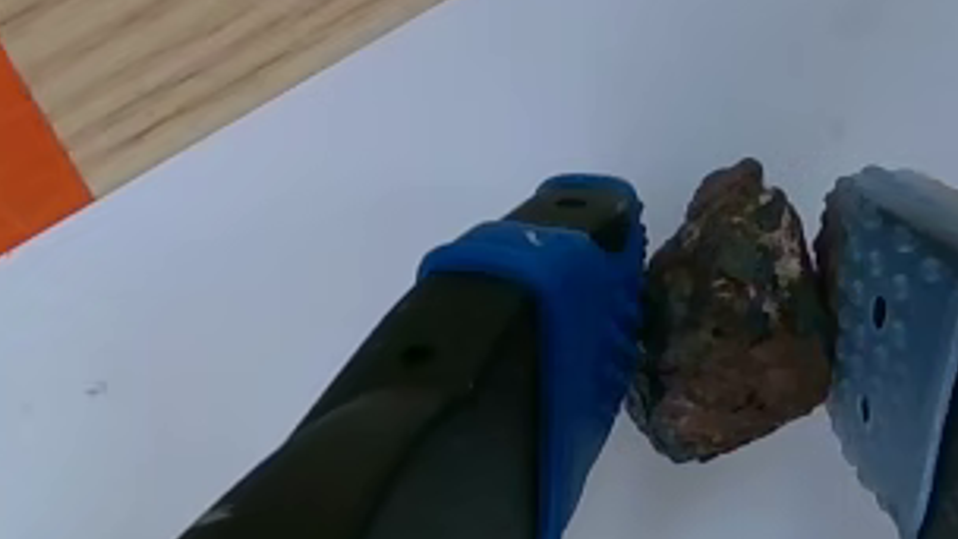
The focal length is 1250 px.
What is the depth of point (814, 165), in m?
0.128
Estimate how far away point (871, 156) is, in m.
0.128
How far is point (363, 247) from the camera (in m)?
0.126
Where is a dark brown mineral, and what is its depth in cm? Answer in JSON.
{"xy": [732, 319], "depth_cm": 13.2}
